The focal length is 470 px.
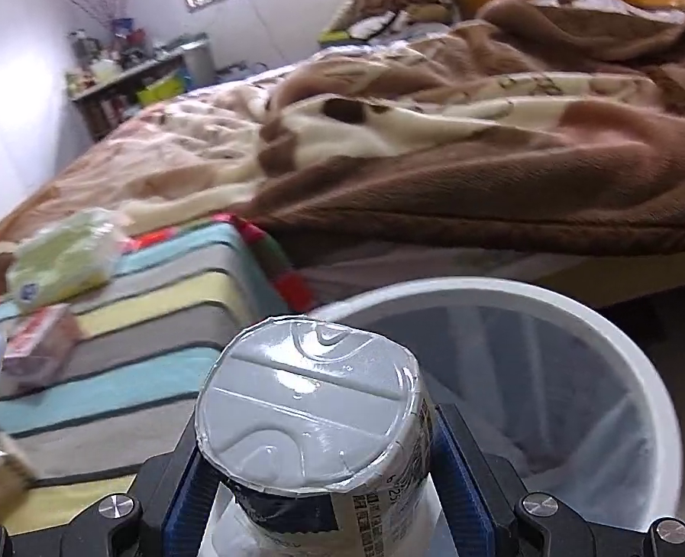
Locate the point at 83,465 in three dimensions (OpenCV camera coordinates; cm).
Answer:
(-16.4, 11.8, 24.9)

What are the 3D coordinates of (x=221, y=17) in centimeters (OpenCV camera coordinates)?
(-68.2, -153.0, 237.7)

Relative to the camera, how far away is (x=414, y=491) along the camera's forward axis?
0.097 metres

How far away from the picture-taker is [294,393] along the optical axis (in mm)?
93

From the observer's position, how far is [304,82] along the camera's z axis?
0.879 metres

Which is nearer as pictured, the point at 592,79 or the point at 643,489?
the point at 643,489

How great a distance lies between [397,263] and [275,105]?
1.795 feet

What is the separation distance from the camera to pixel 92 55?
2239 millimetres

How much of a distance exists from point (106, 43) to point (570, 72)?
8.643 feet

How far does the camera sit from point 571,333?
251mm

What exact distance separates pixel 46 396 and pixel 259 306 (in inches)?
8.57

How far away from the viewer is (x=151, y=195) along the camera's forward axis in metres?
0.820

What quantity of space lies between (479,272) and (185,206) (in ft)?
1.423

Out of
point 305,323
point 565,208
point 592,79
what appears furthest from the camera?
point 592,79

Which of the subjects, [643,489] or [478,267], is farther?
[478,267]

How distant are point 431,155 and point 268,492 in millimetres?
623

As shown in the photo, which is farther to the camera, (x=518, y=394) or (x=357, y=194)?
(x=357, y=194)

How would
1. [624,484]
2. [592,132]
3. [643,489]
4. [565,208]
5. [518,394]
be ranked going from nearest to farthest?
[643,489], [624,484], [518,394], [565,208], [592,132]

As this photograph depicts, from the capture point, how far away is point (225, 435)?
0.287 ft

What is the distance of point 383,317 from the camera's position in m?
0.307

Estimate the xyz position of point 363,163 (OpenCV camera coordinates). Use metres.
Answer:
(0.032, -0.167, 0.667)

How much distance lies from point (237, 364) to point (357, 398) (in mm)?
28

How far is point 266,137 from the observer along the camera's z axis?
0.806 metres
